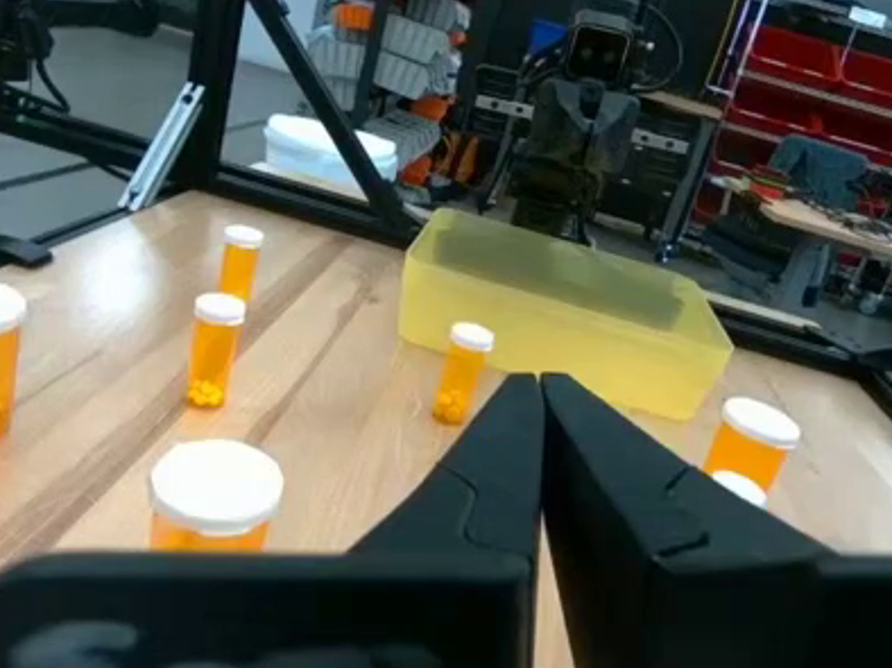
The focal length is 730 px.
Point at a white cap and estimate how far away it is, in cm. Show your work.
Position in the image: (216, 483)
Opposite edges: (150, 487), (281, 487)
Apparent size = 281 - 150 = 131 px
True size ≈ 4.4 cm
Distance from the camera = focal length × true size / apparent size = 730 × 4.4 / 131 = 24.5 cm
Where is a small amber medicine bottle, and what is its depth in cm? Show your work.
Position in the image: (472, 338)
Opposite edges: (453, 422), (475, 325)
Apparent size = √((475 - 453)² + (422 - 325)²) = 99 px
True size ≈ 6.5 cm
Distance from the camera = focal length × true size / apparent size = 730 × 6.5 / 99 = 47.9 cm
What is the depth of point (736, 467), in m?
0.432
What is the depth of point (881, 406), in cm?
69.7
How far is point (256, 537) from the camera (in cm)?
25.5
